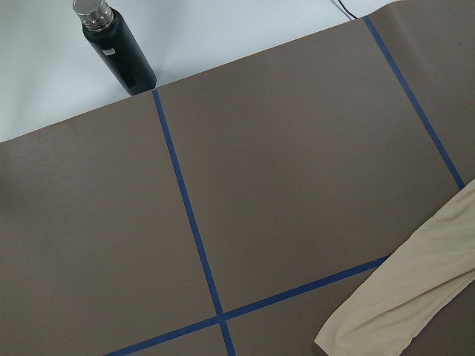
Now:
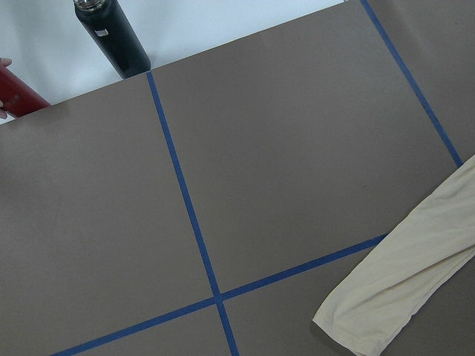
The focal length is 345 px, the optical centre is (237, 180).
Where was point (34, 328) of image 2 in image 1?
[39, 344]
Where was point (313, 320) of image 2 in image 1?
[315, 341]
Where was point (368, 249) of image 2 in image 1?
[370, 271]
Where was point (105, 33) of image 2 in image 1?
[112, 51]
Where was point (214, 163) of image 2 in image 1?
[218, 182]
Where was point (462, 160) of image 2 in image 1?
[464, 183]
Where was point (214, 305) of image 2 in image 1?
[217, 325]
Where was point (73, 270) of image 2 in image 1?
[78, 287]
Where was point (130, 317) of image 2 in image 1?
[134, 335]
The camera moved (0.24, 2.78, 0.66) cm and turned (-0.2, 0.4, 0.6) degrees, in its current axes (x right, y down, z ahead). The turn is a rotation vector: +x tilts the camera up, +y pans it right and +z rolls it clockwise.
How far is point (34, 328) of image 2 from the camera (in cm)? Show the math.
Match in image 1: (39, 344)
Lens distortion: small
Corrected for the turn = (39, 344) rotated by (0.2, -0.4, -0.6) degrees = (38, 345)
Parallax in y = 345 - 328 = 17 px
Pixels from centre = 345 - 180 = 165 px
Depth = (focal length * move down - pixels from centre * move ahead) / parallax = (345 * 2.78 - 165 * 0.66) / 17 = (959.1 - 108.9) / 17 = 850.2 / 17 = 50.0 cm
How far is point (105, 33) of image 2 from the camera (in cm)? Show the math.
Match in image 1: (112, 51)
Lens distortion: small
Corrected for the turn = (112, 51) rotated by (0.2, -0.4, -0.6) degrees = (108, 51)
Parallax in y = 51 - 33 = 18 px
Pixels from centre = 51 - 180 = -129 px
Depth = (focal length * move down - pixels from centre * move ahead) / parallax = (345 * 2.78 - (-129) * 0.66) / 18 = (959.1 - (-85.14)) / 18 = 1044.24 / 18 = 58.0 cm
